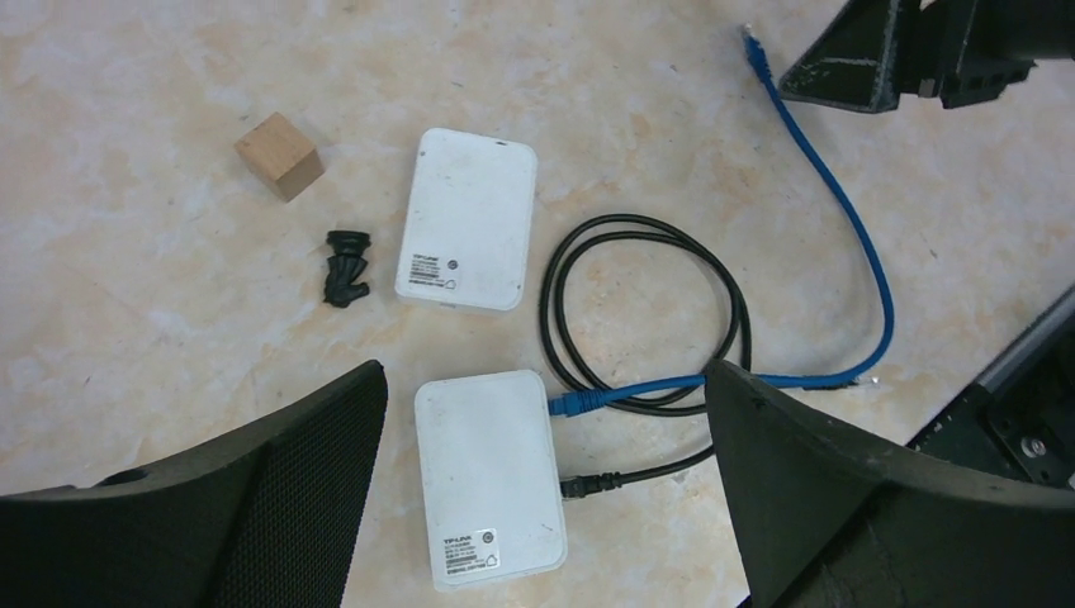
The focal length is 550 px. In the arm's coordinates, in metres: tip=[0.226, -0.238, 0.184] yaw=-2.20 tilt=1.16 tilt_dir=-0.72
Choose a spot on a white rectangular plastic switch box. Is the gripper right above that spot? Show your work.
White rectangular plastic switch box: pixel (460, 271)
Where the gripper would land: (490, 416)
Error right in the image ~ -0.020 m
Error up in the image ~ 0.078 m
Image right, in the arm's axes = (cos(yaw), sin(yaw)) = (cos(-2.20), sin(-2.20)) = (-0.589, -0.808)
Image up, in the arm's axes = (-sin(yaw), cos(yaw)) = (0.808, -0.589)
Move = error right * image right + error up * image up = -0.020 * (-0.589, -0.808) + 0.078 * (0.808, -0.589) = (0.075, -0.030) m
Goal = tip + move = (0.226, -0.238) + (0.075, -0.030) = (0.301, -0.268) m
Length of the move = sqrt(0.075**2 + (-0.030)**2) = 0.081 m
Lined up (within 0.02 m)? 0.081 >= 0.02, so no
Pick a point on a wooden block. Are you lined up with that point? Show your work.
Wooden block: pixel (278, 151)
Where the gripper would land: (490, 416)
Error right in the image ~ -0.119 m
Error up in the image ~ 0.135 m
Image right, in the arm's axes = (cos(yaw), sin(yaw)) = (cos(-2.20), sin(-2.20)) = (-0.589, -0.808)
Image up, in the arm's axes = (-sin(yaw), cos(yaw)) = (0.808, -0.589)
Move = error right * image right + error up * image up = -0.119 * (-0.589, -0.808) + 0.135 * (0.808, -0.589) = (0.179, 0.017) m
Goal = tip + move = (0.226, -0.238) + (0.179, 0.017) = (0.405, -0.221) m
Length of the move = sqrt(0.179**2 + 0.017**2) = 0.180 m
Lined up (within 0.02 m)? 0.180 >= 0.02, so no
